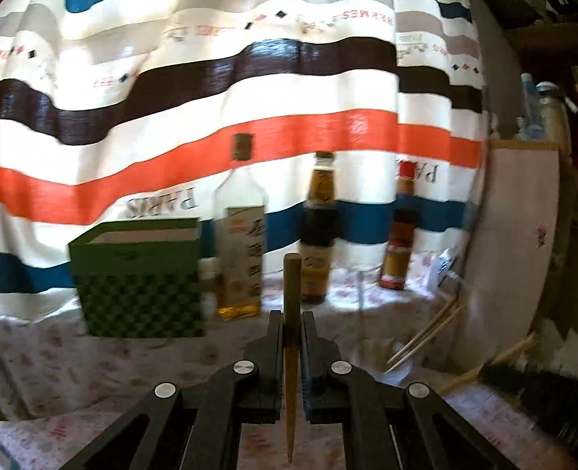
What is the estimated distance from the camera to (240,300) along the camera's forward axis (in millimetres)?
345

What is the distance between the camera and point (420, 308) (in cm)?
45.0

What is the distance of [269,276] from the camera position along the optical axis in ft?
1.52

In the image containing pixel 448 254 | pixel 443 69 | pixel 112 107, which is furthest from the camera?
pixel 448 254

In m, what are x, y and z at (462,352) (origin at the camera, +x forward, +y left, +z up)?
(0.434, -0.399, -0.260)

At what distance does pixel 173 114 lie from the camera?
302mm

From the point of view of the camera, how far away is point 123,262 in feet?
0.81

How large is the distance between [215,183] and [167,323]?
203 mm

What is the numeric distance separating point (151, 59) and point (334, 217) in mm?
356

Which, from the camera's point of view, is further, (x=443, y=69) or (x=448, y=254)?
(x=448, y=254)

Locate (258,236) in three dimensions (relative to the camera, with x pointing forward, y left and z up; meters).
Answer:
(0.339, 0.041, -0.002)

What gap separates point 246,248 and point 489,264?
0.47 metres

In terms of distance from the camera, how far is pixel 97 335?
0.25 m

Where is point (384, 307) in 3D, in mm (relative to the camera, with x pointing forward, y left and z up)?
(417, -172, -128)

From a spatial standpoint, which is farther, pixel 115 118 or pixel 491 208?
pixel 491 208

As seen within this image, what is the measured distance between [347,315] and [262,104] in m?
0.35

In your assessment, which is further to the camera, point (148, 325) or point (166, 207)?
point (166, 207)

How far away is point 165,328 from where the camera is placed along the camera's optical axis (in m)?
0.28

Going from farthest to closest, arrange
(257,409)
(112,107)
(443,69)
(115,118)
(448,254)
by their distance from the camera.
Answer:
(448,254), (443,69), (112,107), (115,118), (257,409)

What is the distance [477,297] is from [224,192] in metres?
0.53

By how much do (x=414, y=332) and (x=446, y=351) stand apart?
13.4cm

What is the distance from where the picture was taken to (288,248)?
416mm

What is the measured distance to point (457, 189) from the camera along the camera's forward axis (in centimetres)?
45.1
